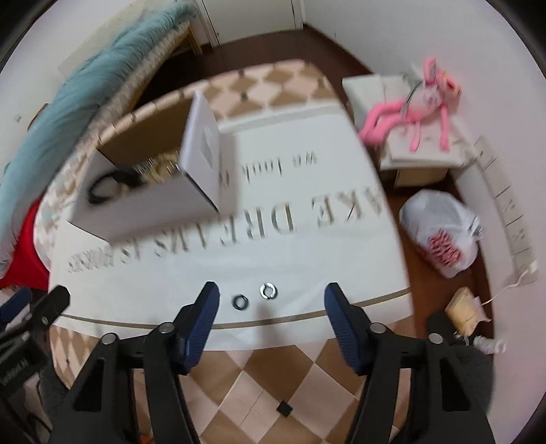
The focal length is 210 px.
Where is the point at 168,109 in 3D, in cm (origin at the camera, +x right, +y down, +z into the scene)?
(-11.8, -14.0, 19.0)

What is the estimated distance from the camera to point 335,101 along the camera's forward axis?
23.4cm

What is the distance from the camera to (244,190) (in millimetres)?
206

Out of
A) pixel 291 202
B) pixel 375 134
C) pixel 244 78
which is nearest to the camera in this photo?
pixel 291 202

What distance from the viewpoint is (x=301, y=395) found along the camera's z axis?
133mm

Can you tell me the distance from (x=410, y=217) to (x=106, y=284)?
701 millimetres

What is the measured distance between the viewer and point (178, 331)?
0.07 m

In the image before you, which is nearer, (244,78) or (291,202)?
(291,202)

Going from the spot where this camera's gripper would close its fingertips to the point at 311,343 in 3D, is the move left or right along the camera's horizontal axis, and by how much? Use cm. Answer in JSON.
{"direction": "right", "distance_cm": 3.1}

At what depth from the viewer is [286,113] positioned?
23.7 cm

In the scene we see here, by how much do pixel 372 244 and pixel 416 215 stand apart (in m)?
0.47

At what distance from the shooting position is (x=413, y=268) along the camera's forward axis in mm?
530

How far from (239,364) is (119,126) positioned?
487 millimetres

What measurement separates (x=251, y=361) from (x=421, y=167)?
0.62 m

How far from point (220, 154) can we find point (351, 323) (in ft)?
0.72

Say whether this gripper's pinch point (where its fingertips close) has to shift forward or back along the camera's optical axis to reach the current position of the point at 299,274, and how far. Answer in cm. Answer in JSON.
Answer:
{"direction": "forward", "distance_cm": 4.0}

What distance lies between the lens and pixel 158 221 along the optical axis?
197mm

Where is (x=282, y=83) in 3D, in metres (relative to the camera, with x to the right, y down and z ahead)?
(0.017, -0.230, 0.266)

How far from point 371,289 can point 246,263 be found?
109 mm

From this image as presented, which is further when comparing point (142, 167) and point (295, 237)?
point (142, 167)

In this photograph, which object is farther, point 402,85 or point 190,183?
point 402,85

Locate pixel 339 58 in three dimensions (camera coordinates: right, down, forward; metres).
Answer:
(0.464, -1.188, 1.012)

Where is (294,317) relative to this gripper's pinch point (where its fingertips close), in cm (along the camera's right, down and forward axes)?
(1.7, 3.1, 2.9)

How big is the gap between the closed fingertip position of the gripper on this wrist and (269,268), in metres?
0.05

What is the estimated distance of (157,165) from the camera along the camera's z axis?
0.785ft

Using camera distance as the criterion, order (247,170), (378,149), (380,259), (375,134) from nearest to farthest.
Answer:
(380,259) < (247,170) < (375,134) < (378,149)

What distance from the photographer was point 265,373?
5.68 inches
